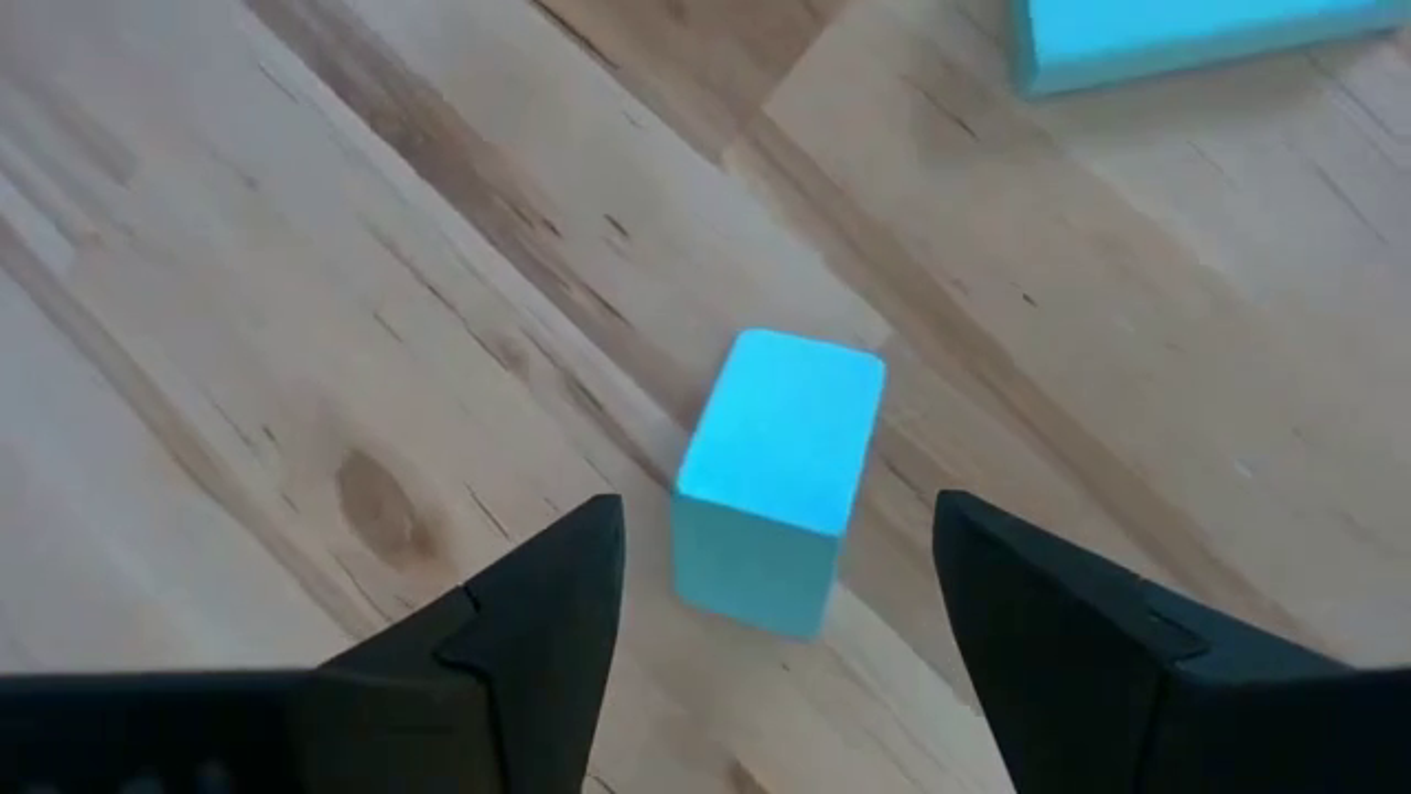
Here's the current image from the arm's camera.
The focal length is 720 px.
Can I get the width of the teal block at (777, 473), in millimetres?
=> about 31 millimetres
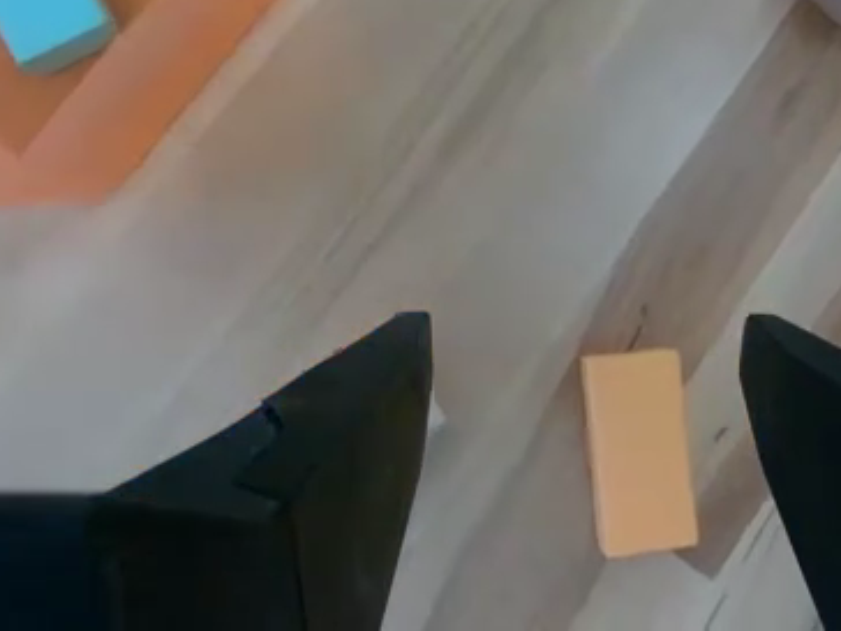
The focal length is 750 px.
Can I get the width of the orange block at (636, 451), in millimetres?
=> about 32 millimetres
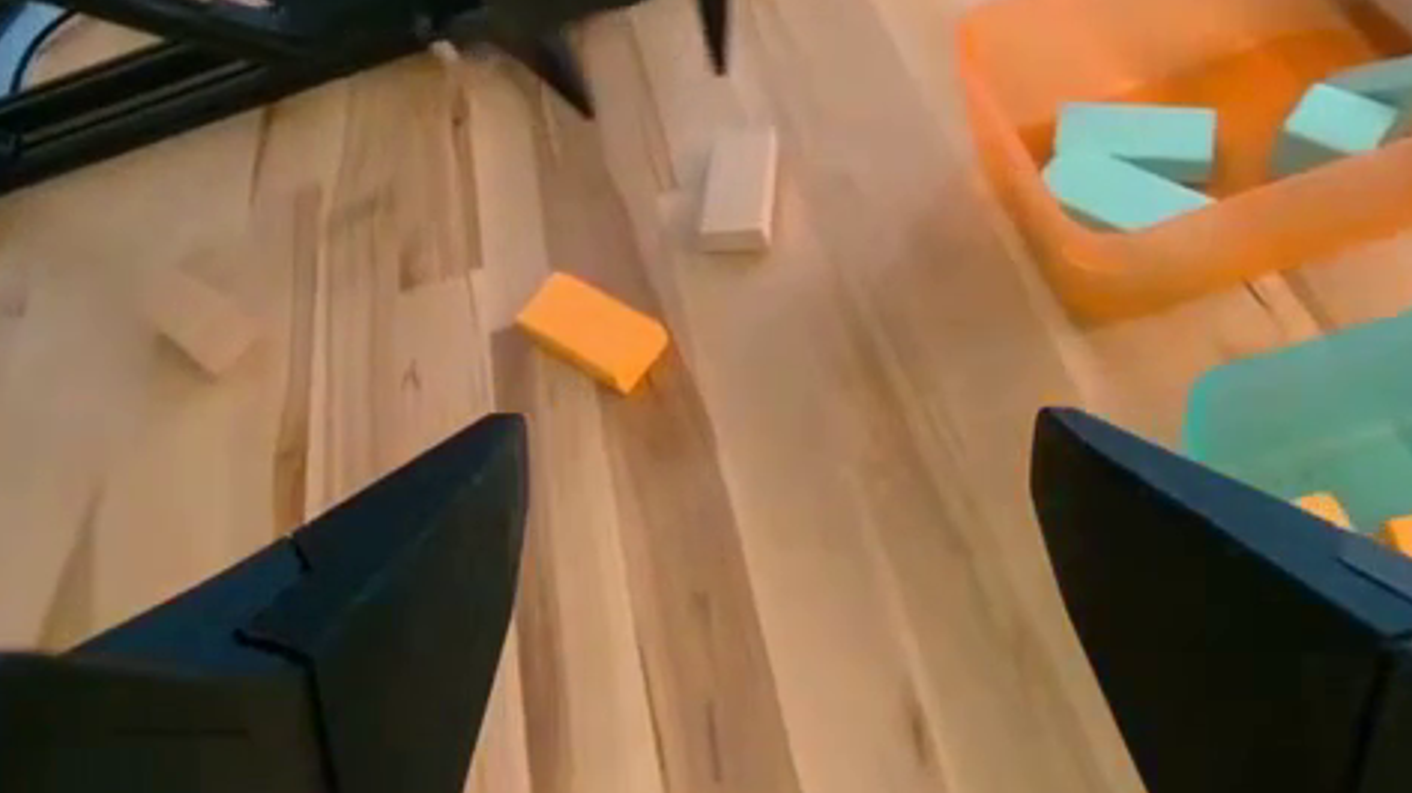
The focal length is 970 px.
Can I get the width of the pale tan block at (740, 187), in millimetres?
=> about 34 millimetres
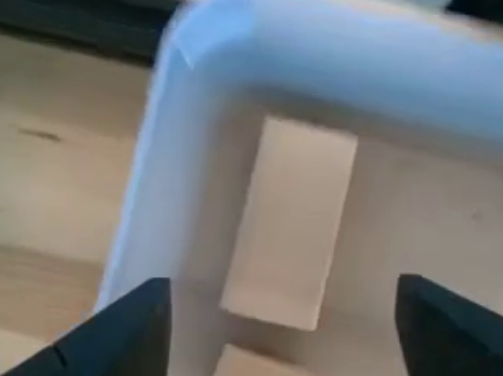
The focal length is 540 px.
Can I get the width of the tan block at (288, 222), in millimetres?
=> about 29 millimetres
